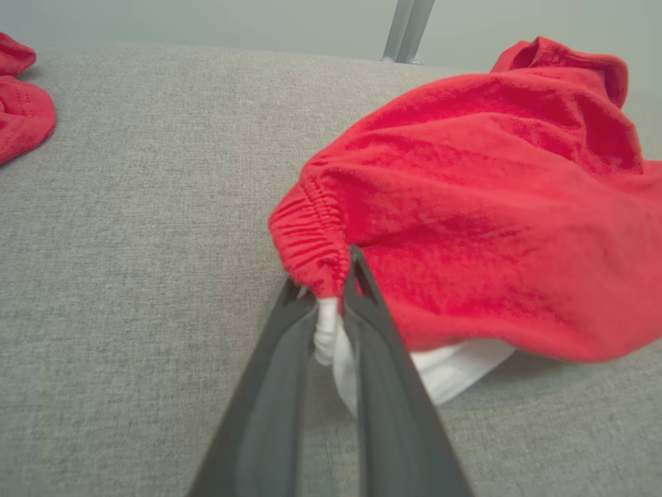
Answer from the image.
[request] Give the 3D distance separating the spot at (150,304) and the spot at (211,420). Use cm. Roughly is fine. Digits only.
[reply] 5
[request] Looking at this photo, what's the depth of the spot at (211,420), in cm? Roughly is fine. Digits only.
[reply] 12
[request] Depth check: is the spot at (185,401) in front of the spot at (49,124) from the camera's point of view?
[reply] yes
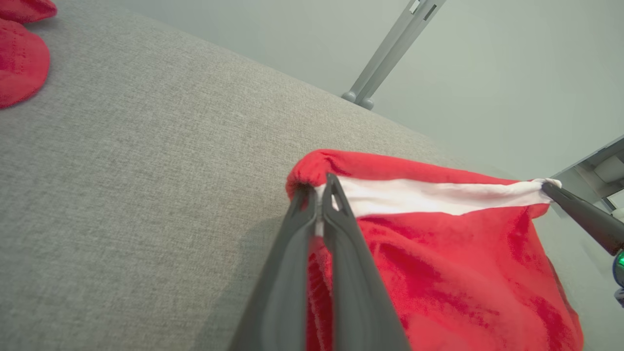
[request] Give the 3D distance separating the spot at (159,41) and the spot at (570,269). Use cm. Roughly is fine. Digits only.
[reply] 57
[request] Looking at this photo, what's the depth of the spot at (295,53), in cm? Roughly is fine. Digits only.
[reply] 54
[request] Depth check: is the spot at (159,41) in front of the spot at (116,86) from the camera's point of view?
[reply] no
